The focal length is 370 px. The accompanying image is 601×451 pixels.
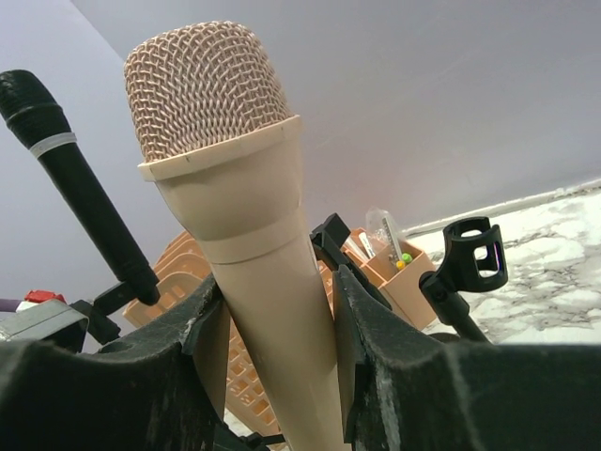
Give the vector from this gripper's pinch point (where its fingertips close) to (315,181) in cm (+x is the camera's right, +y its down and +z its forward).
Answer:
(3.2, -11.7, 62.5)

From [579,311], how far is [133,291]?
0.436 meters

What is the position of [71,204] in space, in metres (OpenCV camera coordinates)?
(-0.211, -0.022, 0.332)

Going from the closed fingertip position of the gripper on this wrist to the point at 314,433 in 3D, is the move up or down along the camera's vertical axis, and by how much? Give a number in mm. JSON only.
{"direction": "down", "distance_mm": 57}

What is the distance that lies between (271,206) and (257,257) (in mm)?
16

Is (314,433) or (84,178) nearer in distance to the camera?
(314,433)

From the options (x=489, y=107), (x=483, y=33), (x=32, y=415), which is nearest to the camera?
(x=32, y=415)

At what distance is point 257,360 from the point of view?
12.5 centimetres

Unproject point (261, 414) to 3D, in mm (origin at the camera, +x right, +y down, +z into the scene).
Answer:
(-54, 241, 473)

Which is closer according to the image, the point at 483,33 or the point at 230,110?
the point at 230,110

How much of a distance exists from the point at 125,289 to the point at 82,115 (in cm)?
59.0

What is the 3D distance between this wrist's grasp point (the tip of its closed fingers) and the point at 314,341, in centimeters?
3.4

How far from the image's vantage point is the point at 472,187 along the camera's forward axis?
2.014ft

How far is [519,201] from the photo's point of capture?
54.7 cm

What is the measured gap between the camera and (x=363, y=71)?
1.869 feet

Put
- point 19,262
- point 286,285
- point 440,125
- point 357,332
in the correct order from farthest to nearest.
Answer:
point 19,262, point 440,125, point 286,285, point 357,332

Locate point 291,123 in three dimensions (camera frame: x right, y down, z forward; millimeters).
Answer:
(-3, -27, 95)

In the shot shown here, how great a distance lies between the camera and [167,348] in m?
0.070

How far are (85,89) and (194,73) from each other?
86.2 centimetres

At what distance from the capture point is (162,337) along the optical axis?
0.079 m

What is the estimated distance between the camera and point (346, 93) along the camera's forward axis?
608 millimetres

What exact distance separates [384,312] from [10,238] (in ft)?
2.495

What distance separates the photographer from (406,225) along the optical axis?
0.738m

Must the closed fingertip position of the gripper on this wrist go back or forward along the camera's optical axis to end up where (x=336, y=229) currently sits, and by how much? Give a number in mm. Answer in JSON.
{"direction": "forward", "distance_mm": 251}

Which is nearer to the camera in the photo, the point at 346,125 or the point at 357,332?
the point at 357,332

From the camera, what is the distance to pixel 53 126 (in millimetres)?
329

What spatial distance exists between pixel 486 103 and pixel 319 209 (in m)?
0.406
